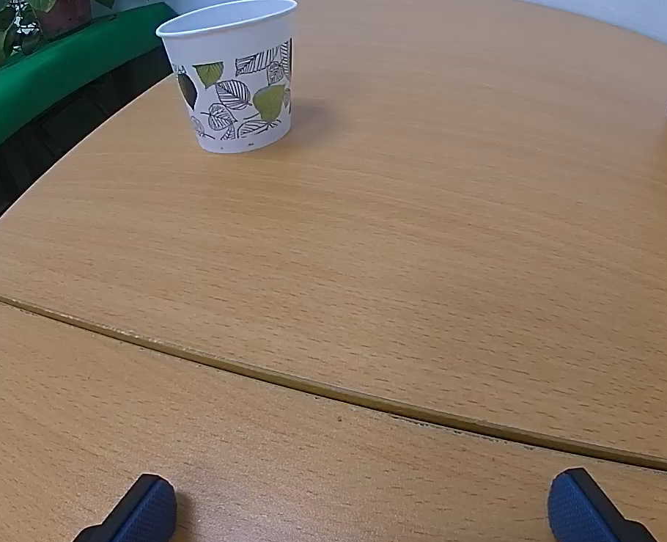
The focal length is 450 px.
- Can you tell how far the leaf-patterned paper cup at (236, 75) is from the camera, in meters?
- About 0.199 m
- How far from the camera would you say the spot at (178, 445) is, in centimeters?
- About 12.0 cm
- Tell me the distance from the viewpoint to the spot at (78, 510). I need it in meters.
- About 0.105 m
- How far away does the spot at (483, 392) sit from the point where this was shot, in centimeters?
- About 12.6 cm
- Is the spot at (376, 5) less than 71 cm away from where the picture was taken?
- Yep
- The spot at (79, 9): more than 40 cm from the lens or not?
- Yep
